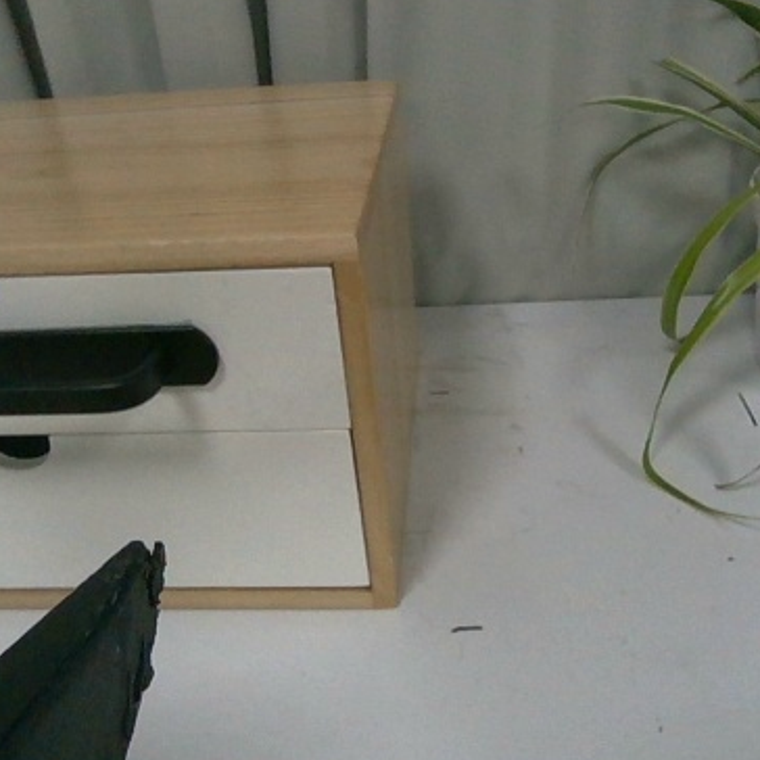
Straight-line range from the fingertips to the drawer @ (270, 318): 24 centimeters.
